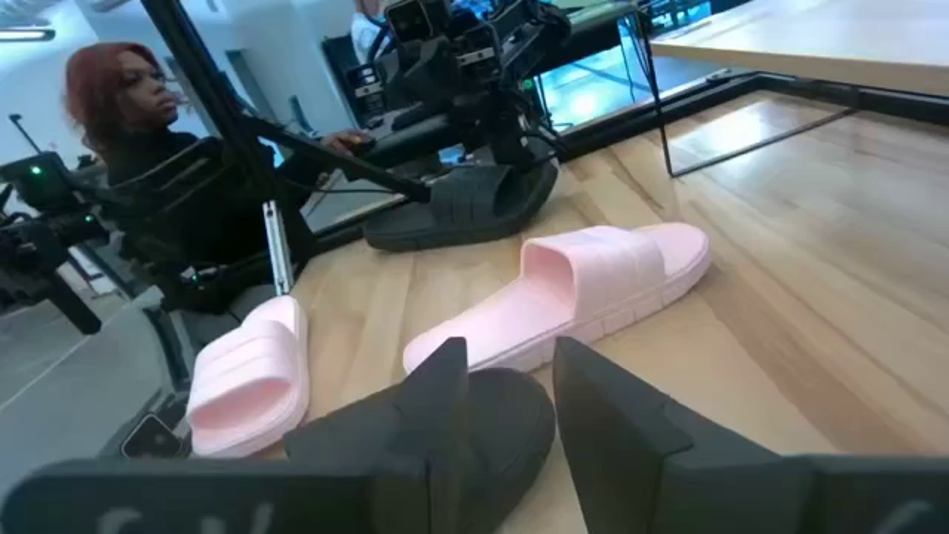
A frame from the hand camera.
Am I to the right of the pink slide at pixel (248, 401), meaning I should slide left? Answer: yes
How much more forward travel do the fingers need to be level with the pink slide at pixel (248, 401)? I need it in cm. Roughly is fine. Write numbers in words. Answer: twenty-three centimetres
Which vertical adjustment, up or down in the camera picture, aims the jaws straight at the pink slide at pixel (248, 401)? Answer: down
